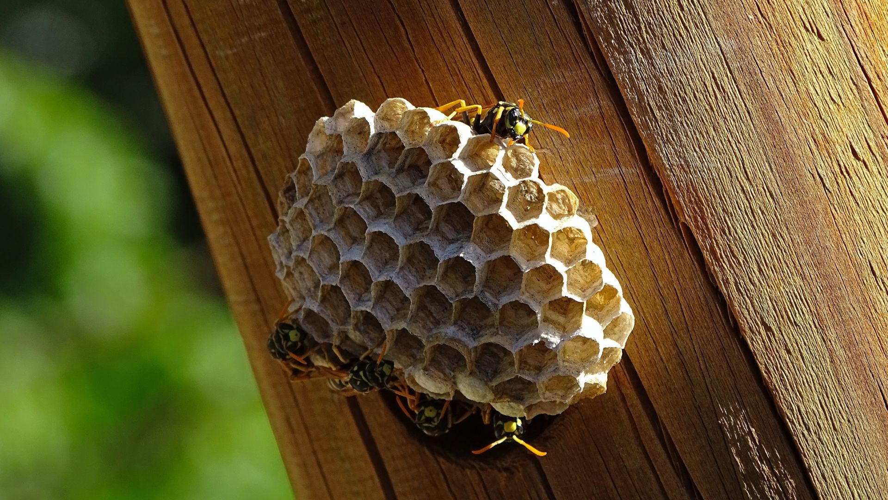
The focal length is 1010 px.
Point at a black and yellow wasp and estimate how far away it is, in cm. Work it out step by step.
Pixel: (498, 120)
Edges: (436, 108), (569, 134)
Span in the image = sqrt((569 - 436)**2 + (134 - 108)**2) = 136 px
Real span ~ 1.6 cm
Depth = focal length * real span / span in the image = 1010 * 1.6 / 136 = 11.9 cm
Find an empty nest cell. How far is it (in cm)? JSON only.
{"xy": [416, 266], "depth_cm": 12.3}
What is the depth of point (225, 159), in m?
0.145
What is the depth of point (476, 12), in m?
0.124
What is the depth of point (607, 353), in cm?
11.9
